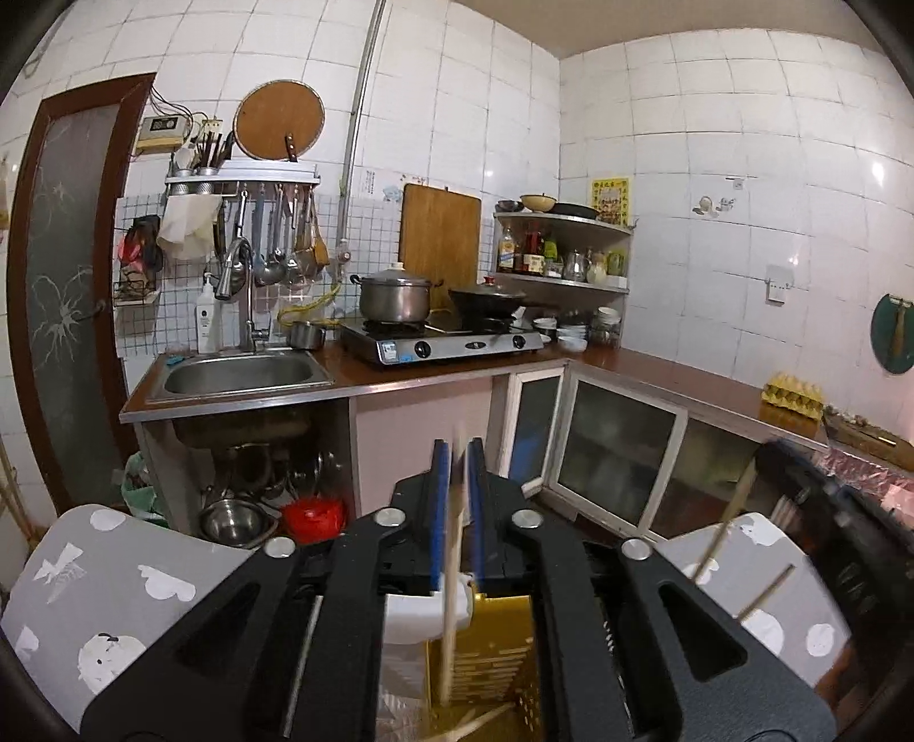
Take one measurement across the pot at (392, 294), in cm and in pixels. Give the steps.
Physical size ≈ 22.8 cm
Edge pixels: (360, 292), (429, 292)
Size in the image = 429 - 360 = 69 px
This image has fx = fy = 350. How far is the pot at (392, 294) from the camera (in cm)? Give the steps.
Distance from the camera = focal length * physical size / size in the image = 350 * 22.8 / 69 = 115.7 cm
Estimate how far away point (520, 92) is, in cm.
158.2
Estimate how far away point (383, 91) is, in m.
1.174
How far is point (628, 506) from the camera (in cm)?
120.0
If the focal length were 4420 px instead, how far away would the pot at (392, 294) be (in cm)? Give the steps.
Distance from the camera = focal length * physical size / size in the image = 4420 * 22.8 / 69 = 1460.5 cm
